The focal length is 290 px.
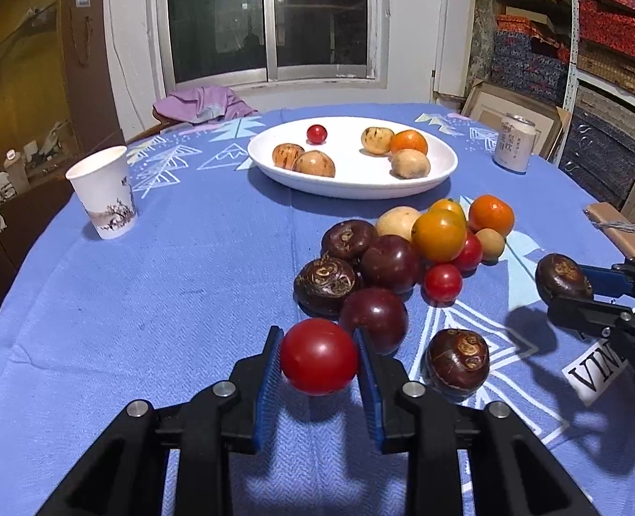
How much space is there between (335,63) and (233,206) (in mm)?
1429

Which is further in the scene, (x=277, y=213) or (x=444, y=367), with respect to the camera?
(x=277, y=213)

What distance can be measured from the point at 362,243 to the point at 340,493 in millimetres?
159

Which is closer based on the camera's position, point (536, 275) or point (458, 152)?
point (536, 275)

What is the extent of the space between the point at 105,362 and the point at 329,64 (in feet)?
5.25

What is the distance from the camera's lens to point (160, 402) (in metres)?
0.13

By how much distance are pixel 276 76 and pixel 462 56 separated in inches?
41.31

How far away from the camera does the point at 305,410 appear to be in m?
0.13

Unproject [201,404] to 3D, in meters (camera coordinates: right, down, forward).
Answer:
(-0.033, 0.041, 0.069)

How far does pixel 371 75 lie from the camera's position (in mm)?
1345

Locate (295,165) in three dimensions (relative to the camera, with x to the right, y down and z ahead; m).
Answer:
(-0.021, -0.089, 0.268)

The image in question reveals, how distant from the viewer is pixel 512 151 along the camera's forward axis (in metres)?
0.36

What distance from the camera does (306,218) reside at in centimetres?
26.4

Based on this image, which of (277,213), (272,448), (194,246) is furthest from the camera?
(277,213)

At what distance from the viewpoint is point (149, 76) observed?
995 millimetres

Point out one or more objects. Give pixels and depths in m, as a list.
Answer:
- small red tomato (320,356): 0.099 m
- blue-clothed desk (135,284): 0.200 m

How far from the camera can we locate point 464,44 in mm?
1124

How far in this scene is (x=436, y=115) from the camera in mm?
581
